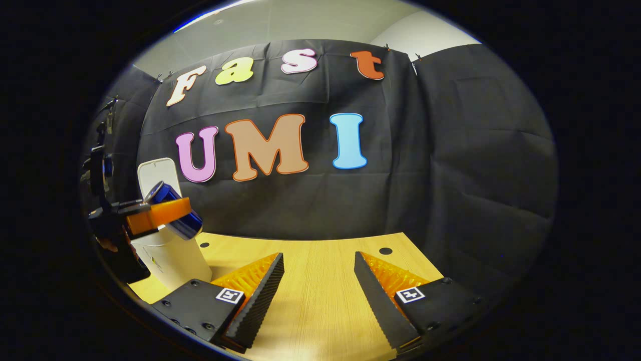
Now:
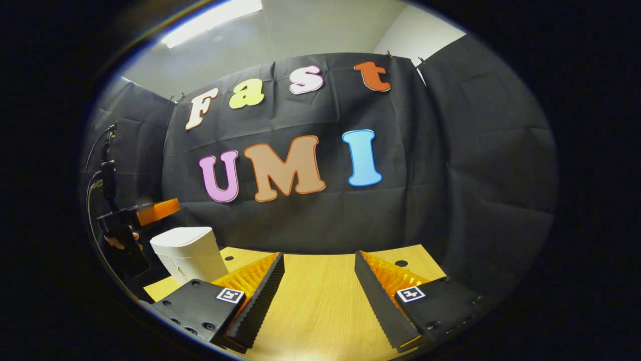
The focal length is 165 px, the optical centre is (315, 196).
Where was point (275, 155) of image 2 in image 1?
[258, 132]
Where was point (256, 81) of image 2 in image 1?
[247, 60]
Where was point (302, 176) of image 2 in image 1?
[285, 156]
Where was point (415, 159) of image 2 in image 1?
[401, 147]
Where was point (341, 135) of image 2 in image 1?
[328, 117]
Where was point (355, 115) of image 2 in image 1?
[345, 98]
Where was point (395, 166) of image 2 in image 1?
[381, 152]
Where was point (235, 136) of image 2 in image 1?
[217, 112]
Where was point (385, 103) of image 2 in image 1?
[377, 91]
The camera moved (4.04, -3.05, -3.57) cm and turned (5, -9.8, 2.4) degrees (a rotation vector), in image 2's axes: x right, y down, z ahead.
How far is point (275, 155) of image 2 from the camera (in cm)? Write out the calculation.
Same point in image 1: (258, 132)
Lens distortion: too large to triangulate
Depth ≈ 76.6 cm
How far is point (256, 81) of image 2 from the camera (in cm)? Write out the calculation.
Same point in image 1: (247, 60)
Lens distortion: too large to triangulate
Depth ≈ 73.0 cm
